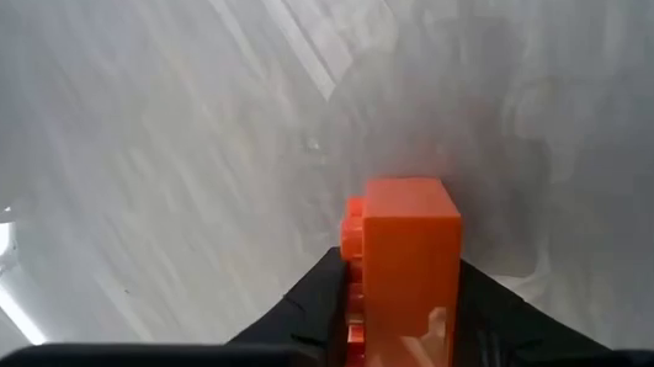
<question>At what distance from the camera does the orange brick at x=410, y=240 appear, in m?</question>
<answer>0.075 m</answer>
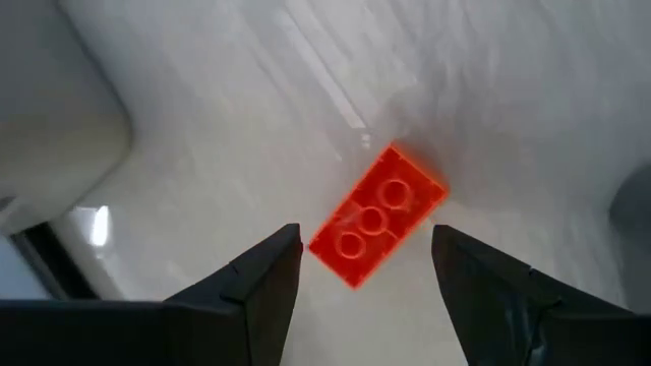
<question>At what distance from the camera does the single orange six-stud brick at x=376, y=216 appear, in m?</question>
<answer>0.140 m</answer>
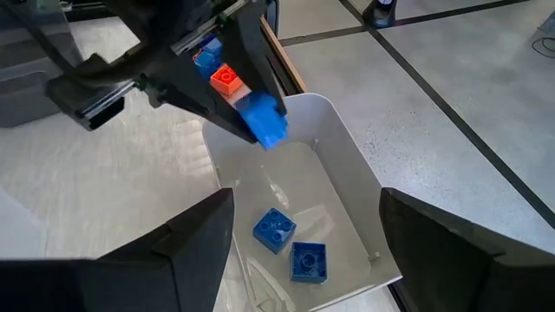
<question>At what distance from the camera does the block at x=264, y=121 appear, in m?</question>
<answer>0.190 m</answer>
